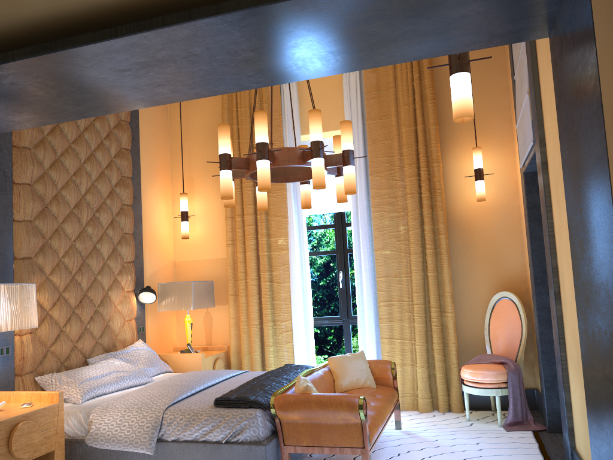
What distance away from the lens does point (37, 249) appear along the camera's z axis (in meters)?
4.24

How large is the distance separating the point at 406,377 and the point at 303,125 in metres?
2.94

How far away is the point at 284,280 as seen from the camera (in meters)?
5.78

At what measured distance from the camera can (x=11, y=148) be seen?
13.5ft

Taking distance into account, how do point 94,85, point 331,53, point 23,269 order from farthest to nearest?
point 23,269, point 94,85, point 331,53

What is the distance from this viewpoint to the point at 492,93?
5414mm

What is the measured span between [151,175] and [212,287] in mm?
1459

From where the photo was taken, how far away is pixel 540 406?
4875 mm

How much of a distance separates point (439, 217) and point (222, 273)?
8.32ft

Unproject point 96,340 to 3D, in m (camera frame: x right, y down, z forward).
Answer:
(-1.92, 0.91, 4.86)

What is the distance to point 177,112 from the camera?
21.3ft

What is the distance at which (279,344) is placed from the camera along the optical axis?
5755 mm

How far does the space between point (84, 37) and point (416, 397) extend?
4.59m

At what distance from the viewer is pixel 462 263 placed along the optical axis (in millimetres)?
5392

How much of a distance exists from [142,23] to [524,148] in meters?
3.36

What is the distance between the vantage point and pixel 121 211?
5332mm

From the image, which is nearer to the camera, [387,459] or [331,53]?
[331,53]

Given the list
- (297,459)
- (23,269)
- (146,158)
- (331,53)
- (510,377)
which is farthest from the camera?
(146,158)

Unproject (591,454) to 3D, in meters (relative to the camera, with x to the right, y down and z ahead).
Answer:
(0.92, 0.69, 1.70)

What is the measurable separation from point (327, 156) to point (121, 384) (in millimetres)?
2474

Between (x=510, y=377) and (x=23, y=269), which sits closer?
(x=23, y=269)

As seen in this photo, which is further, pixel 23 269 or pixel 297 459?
pixel 23 269

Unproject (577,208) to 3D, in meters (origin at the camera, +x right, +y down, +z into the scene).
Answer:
(0.82, -0.10, 1.61)
